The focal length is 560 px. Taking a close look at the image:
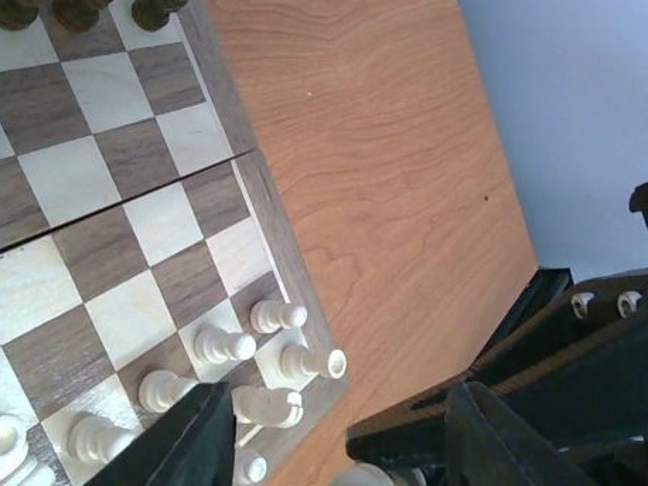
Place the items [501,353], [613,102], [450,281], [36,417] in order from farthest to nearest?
[613,102] > [450,281] > [36,417] > [501,353]

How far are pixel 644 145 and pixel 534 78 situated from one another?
5.31 inches

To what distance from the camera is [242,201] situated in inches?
10.67

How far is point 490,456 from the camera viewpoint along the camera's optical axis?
0.227 feet

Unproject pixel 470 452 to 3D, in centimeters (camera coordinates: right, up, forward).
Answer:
(2.1, -3.0, 7.9)

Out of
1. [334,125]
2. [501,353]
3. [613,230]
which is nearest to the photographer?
[501,353]

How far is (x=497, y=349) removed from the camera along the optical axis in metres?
0.13

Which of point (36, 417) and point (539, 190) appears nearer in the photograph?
point (36, 417)

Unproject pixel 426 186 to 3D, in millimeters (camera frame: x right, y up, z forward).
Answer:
(84, 46, 449)

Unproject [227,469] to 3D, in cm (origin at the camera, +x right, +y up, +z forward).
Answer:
(-1.6, -3.7, 9.2)

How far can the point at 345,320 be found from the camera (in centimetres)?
35.7

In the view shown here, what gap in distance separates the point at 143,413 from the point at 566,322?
16.5 centimetres

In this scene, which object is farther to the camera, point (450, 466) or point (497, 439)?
point (450, 466)

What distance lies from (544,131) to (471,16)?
0.504 ft

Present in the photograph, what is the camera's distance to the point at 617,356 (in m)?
0.09

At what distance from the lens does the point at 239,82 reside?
313mm

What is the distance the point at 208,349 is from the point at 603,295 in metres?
0.16

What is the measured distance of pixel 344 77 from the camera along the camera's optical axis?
0.39 metres

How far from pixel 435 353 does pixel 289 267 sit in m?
0.19

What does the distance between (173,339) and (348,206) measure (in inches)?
6.73

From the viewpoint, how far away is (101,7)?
0.675 ft

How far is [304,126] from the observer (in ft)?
1.15

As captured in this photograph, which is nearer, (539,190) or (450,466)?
(450,466)
